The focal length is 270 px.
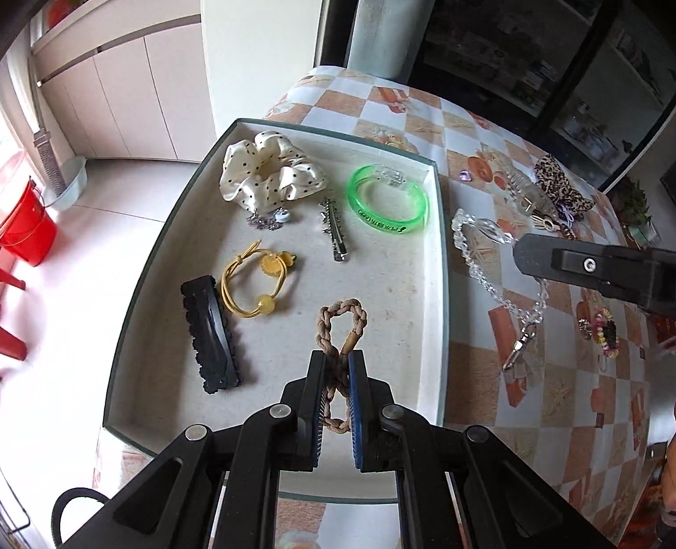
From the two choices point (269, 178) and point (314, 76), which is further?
point (314, 76)

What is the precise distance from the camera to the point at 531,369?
0.657ft

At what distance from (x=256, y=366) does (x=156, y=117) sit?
998 millimetres

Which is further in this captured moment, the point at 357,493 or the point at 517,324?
the point at 517,324

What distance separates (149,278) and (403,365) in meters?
0.192

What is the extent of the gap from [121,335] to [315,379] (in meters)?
0.134

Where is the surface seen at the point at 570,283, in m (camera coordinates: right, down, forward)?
(0.100, 0.002, 0.086)

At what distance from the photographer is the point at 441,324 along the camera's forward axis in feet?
0.579

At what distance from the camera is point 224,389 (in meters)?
0.157

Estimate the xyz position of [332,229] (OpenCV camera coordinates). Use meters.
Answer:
(-0.004, -0.037, 0.219)

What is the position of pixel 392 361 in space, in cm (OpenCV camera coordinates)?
(4.0, 6.2, 18.7)

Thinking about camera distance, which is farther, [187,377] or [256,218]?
[256,218]

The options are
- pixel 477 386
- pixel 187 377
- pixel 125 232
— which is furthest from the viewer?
pixel 125 232

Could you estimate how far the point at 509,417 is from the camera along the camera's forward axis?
178mm

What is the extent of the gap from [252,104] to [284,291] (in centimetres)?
55.3

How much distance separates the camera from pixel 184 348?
0.536 ft

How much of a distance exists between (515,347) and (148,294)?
0.305 m

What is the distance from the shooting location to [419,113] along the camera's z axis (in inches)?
14.24

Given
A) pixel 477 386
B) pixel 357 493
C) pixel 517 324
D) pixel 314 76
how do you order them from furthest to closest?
1. pixel 314 76
2. pixel 517 324
3. pixel 477 386
4. pixel 357 493

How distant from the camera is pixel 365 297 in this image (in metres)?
0.204

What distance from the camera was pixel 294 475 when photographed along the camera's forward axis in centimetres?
14.1

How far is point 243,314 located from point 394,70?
50.5cm

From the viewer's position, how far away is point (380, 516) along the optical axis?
0.445 ft
